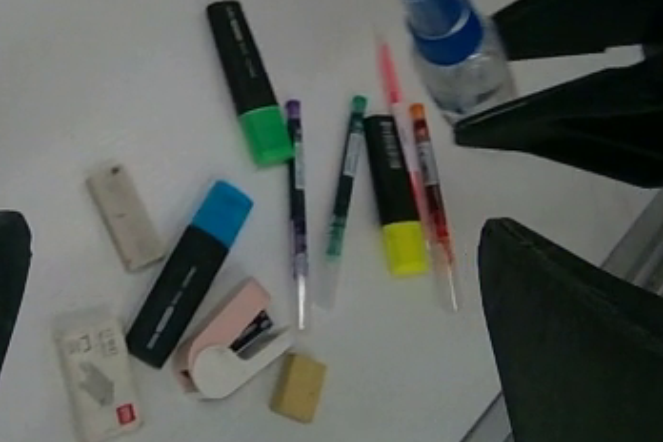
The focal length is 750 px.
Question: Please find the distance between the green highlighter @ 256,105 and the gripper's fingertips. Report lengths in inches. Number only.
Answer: 11.5

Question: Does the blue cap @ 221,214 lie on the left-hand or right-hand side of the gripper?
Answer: left

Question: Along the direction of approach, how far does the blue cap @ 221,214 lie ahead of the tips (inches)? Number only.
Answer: 5.8

